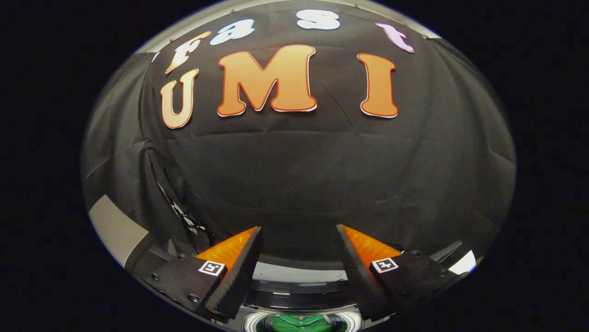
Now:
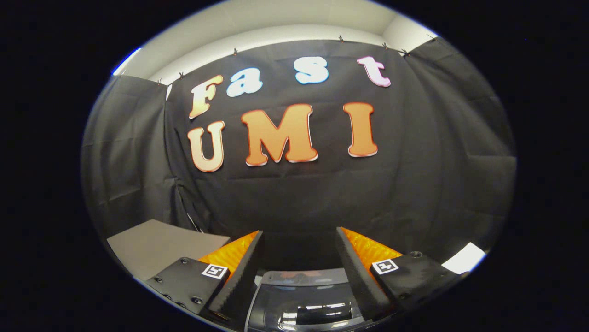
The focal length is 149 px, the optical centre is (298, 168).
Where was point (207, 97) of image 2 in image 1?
[188, 51]
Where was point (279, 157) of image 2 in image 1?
[262, 104]
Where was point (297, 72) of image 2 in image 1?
[300, 19]
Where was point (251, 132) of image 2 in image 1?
[228, 75]
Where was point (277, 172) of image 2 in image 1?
[259, 126]
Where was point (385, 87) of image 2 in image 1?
[408, 52]
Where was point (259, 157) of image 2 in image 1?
[235, 104]
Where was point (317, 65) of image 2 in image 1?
[326, 16]
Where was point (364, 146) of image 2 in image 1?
[381, 104]
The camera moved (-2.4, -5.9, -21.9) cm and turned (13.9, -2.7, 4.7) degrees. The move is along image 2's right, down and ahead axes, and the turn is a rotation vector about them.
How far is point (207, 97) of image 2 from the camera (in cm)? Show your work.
Match in image 1: (188, 51)
Lens distortion: too large to triangulate
Depth ≈ 73.9 cm
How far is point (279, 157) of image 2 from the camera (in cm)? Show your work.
Match in image 1: (262, 104)
Lens distortion: too large to triangulate
Depth ≈ 75.0 cm
